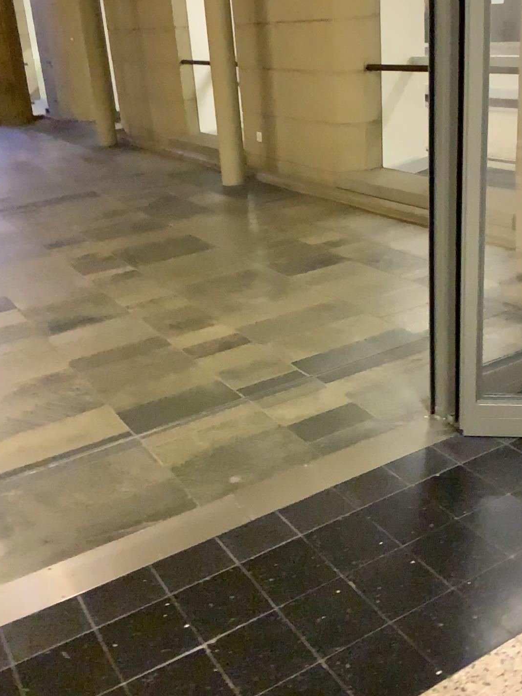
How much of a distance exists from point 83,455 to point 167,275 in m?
1.93

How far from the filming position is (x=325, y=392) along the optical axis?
302 cm

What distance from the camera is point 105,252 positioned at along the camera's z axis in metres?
4.97

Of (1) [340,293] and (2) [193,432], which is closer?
(2) [193,432]

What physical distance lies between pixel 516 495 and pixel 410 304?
1.63 m

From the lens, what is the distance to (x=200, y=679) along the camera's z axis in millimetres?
1807

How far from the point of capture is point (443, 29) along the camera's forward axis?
221cm

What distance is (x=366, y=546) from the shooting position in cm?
216

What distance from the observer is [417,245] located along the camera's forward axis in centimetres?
476

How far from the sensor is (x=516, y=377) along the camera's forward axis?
2.76 m

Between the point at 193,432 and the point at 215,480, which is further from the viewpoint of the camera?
the point at 193,432

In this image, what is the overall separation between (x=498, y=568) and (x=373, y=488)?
1.60 ft

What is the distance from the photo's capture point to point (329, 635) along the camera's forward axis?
1.89m

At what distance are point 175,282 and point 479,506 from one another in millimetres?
2529

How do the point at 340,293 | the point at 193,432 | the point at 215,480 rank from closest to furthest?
the point at 215,480 < the point at 193,432 < the point at 340,293

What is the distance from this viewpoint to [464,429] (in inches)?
105

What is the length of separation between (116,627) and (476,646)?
2.83 ft

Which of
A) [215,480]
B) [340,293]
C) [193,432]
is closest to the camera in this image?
[215,480]

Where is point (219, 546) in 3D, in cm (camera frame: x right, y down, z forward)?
(-12, 56, 222)

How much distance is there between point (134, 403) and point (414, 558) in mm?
1372

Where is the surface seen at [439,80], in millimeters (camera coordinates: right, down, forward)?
(544, -814, 2302)

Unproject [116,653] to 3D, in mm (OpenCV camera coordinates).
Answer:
(-341, 719, 1893)
